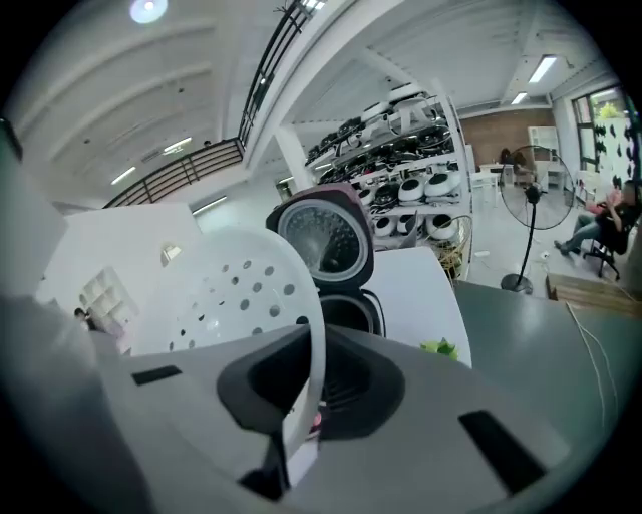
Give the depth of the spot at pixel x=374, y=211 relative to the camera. approx. 161.9cm
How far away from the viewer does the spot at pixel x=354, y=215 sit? approx. 28.0cm
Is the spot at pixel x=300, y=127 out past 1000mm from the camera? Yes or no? yes
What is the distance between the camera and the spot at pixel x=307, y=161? approx. 207.3cm
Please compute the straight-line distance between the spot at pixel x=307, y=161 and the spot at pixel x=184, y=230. approx. 249.1cm
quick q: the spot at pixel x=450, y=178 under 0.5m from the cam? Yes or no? no
